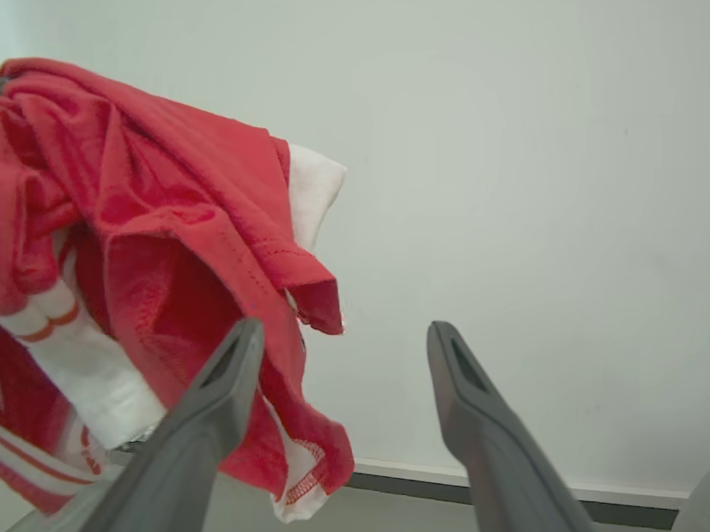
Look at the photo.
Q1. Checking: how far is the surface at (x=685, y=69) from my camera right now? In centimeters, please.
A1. I'd say 47.3 centimeters.

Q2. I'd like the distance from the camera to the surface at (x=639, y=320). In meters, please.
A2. That's 0.554 meters.

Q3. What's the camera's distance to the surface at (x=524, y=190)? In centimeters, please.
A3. The depth is 56.2 centimeters.

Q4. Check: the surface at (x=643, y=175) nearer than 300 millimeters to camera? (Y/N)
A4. N.

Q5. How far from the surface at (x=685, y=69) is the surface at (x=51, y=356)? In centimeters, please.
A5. My estimate is 62.8 centimeters.

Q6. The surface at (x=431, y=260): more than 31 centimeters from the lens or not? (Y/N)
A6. Y.

